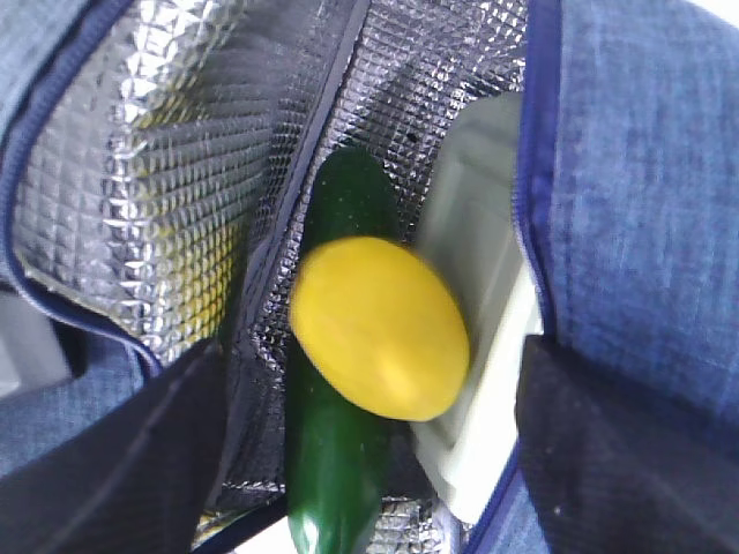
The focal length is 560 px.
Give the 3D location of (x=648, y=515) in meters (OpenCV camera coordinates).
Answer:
(0.032, 0.030, 0.067)

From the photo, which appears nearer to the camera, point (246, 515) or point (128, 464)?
point (128, 464)

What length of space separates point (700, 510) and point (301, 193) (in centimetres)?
22.1

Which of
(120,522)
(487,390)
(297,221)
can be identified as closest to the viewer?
(120,522)

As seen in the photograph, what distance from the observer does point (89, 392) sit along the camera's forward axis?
0.129 metres

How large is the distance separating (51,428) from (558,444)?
111 millimetres

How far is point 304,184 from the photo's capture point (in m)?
0.263

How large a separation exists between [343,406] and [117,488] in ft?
0.416

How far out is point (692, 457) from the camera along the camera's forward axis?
2.96 inches

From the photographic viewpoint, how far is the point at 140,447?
0.078m

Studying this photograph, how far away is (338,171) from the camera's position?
234 mm

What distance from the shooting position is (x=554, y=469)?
0.097 metres

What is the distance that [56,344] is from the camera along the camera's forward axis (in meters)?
0.115

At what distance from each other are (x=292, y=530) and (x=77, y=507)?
13.5 cm

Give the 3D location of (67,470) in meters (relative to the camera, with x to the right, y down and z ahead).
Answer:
(-0.038, 0.027, 0.072)

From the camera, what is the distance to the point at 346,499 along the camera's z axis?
0.597 ft

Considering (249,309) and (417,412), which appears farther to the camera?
(249,309)

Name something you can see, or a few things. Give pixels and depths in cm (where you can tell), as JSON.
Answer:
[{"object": "cucumber", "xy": [334, 463], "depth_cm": 18.4}, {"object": "lemon", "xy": [380, 327]}, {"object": "lunch box", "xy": [479, 380]}]
